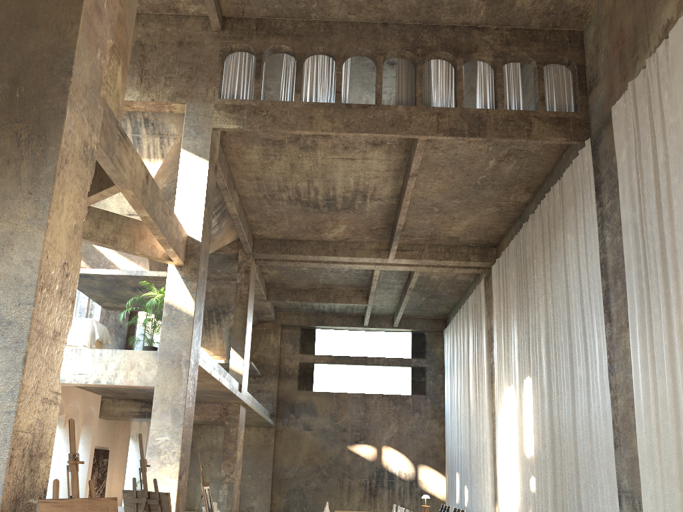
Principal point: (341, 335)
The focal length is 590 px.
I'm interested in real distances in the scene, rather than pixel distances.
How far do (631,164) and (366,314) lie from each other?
16.5 m

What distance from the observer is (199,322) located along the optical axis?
11772 mm

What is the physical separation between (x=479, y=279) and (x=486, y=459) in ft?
22.1

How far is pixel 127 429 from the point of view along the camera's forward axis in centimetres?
2015

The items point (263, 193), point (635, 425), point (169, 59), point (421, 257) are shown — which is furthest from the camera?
point (421, 257)

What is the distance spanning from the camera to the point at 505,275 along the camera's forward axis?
58.2 feet

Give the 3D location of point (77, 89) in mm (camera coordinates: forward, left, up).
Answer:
(4848, 2182, 2032)

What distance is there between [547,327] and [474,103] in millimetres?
8815

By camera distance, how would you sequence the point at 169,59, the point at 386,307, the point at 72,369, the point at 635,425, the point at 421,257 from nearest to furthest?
the point at 635,425 → the point at 72,369 → the point at 169,59 → the point at 421,257 → the point at 386,307

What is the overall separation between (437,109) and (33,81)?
9.41 metres

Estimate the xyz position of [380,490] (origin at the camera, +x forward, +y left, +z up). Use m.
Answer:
(26.89, -1.79, -7.12)

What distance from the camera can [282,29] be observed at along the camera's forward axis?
12.9m

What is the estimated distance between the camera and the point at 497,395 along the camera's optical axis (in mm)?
18302

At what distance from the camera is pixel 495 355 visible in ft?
61.3

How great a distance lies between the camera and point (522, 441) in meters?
15.6

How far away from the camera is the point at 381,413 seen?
27704mm

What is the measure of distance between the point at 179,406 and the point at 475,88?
1363 centimetres

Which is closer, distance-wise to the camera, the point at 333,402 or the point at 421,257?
the point at 421,257

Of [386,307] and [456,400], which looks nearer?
[456,400]

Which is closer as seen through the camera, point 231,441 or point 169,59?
point 169,59

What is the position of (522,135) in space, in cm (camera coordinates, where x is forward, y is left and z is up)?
(1237, -382, 421)

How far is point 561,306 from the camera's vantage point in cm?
1317

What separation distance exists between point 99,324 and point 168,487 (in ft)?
13.9
